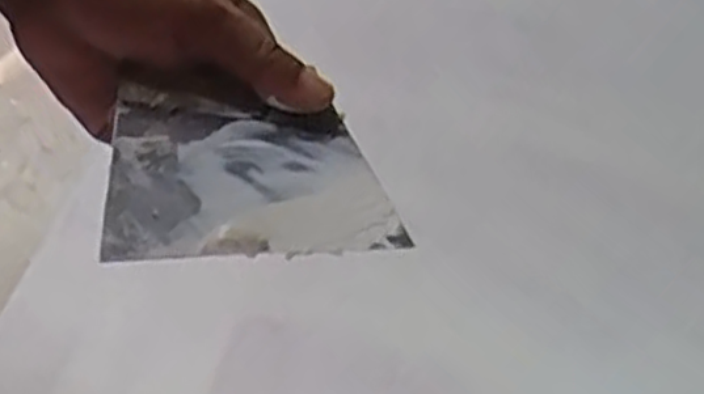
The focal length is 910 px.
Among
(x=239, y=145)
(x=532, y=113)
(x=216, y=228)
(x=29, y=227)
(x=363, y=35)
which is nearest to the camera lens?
(x=216, y=228)

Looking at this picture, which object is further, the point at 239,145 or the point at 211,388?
the point at 211,388

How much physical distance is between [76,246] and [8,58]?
3.077 ft

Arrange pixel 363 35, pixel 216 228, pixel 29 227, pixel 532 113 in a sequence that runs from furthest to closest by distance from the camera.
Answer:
pixel 29 227, pixel 363 35, pixel 532 113, pixel 216 228

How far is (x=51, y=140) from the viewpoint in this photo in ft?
4.65

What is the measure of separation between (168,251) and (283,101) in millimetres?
84

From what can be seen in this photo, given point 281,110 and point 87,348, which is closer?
point 281,110

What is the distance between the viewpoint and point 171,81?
14.03 inches

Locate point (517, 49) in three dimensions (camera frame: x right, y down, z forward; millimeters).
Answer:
(141, -127, 782)

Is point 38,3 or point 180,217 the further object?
point 38,3

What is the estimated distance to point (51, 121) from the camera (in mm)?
1419

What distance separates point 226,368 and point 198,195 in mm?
296

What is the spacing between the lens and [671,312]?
703 mm

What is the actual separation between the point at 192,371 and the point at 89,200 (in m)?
0.15

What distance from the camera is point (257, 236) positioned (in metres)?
0.32

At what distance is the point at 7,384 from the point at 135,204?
1.060 feet

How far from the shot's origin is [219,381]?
594 mm

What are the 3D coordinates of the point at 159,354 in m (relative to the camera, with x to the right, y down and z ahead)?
(-0.126, 0.103, 0.597)

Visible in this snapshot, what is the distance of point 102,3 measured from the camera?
1.158 ft

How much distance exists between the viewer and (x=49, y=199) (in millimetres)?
1371

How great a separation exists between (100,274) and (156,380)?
0.275 feet

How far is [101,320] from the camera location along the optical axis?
60.2cm

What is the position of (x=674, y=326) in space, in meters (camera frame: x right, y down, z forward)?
(0.242, 0.097, 0.696)
